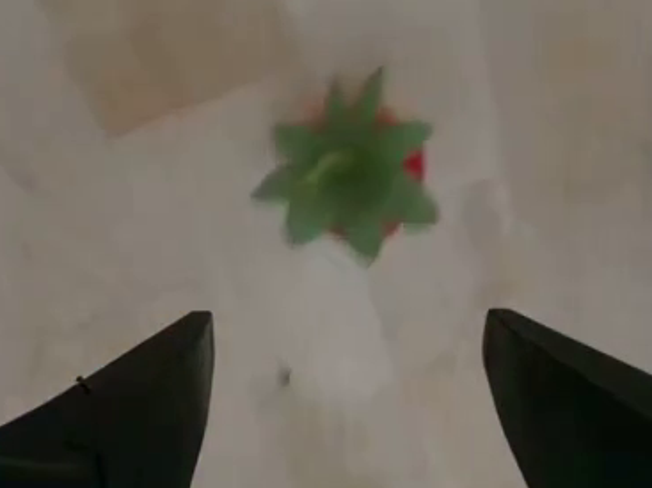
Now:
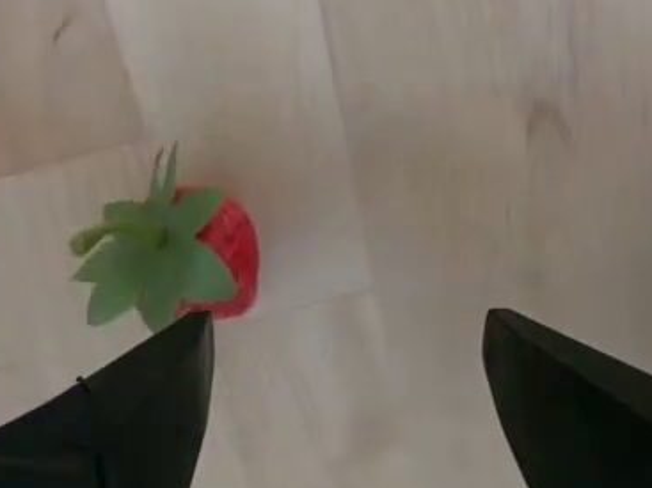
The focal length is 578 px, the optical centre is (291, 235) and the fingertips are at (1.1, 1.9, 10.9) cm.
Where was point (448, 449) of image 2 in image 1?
[560, 302]
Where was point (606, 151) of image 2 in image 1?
out of view
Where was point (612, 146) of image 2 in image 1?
out of view
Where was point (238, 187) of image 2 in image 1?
[389, 95]
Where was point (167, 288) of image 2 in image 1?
[367, 211]
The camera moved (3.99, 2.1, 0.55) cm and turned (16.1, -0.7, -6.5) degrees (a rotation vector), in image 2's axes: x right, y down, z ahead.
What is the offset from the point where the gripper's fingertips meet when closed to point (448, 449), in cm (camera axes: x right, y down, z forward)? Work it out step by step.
In image 1: (560, 302)
Lens distortion: small
With the camera's turn undone = (560, 302) rotated by (-16.1, 0.7, 6.5) degrees = (572, 512)
Shift in x = 572 - 448 = 124 px
Pixels from centre = 572 - 291 = 281 px
Depth = (focal length × move right - pixels from centre × move ahead) / shift = (578 × 3.99 - 281 × 0.55) / 124 = (2306.22 - 154.55) / 124 = 2151.67 / 124 = 17.4 cm
Right of the camera = (x - centre x) × depth / focal length = (448 - 291) × 17.4 / 578 = 4.7 cm
Down from the camera = (y - centre y) × depth / focal length = (449 - 235) × 17.4 / 578 = 6.4 cm
From the fingertips = (right, down, depth) - fingertips = (4.7, 6.4, 17.4) - (1.1, 1.9, 10.9) = (3.6, 4.5, 6.5) cm
Between the fingers? no
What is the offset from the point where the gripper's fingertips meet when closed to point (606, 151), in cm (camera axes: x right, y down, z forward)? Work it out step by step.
In image 1: out of view, so can't triangulate
Estimated depth ≈ 15.3 cm
Right of the camera = (x - centre x) × depth / focal length = (606 - 291) × 15.3 / 578 = 8.3 cm
Down from the camera = (y - centre y) × depth / focal length = (151 - 235) × 15.3 / 578 = -2.2 cm
From the fingertips = (right, down, depth) - fingertips = (8.3, -2.2, 15.3) - (1.1, 1.9, 10.9) = (7.2, -4.1, 4.4) cm
Between the fingers? no
